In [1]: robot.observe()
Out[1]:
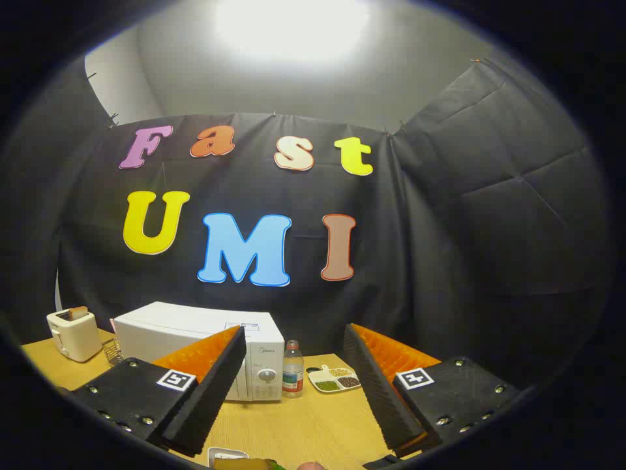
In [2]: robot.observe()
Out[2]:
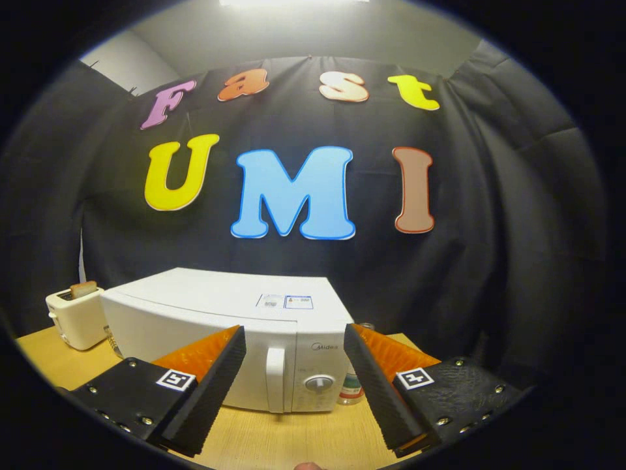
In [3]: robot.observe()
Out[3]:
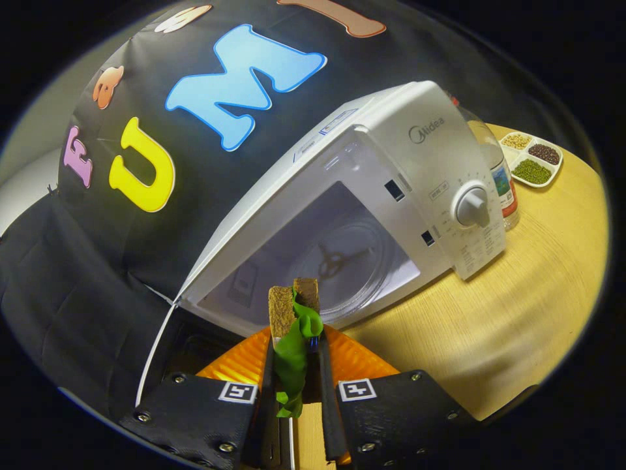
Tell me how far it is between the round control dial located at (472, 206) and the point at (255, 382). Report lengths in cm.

About 19.8 centimetres.

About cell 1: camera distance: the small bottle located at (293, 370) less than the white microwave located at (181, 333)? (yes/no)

no

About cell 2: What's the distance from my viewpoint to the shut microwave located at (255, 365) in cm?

Somewhere near 21.0 centimetres.

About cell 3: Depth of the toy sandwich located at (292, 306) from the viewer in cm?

I'd estimate 12.5 centimetres.

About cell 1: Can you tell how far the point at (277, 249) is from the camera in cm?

It's roughly 80.0 centimetres from the lens.

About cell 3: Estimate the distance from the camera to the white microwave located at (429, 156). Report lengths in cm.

Looks like 12.0 centimetres.

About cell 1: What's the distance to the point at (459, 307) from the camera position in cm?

Estimated at 55.1 centimetres.

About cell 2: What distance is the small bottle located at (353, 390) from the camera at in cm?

25.3 centimetres from the camera.

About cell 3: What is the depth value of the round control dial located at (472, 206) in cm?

It's 13.8 centimetres away.

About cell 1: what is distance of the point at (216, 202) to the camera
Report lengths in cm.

Estimated at 79.8 centimetres.

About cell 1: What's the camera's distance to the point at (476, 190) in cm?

Roughly 54.8 centimetres from the viewpoint.

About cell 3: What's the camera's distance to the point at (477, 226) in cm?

Estimated at 15.7 centimetres.

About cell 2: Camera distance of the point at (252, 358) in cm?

Looks like 20.9 centimetres.

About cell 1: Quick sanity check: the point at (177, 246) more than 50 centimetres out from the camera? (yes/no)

yes

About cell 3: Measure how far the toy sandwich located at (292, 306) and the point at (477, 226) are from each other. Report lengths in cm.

~18.2 centimetres

